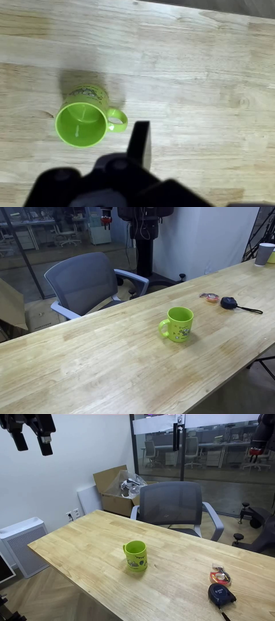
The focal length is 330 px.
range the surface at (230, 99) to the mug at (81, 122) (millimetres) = 302
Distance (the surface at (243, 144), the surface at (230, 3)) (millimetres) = 747
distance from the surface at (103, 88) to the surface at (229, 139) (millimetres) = 291
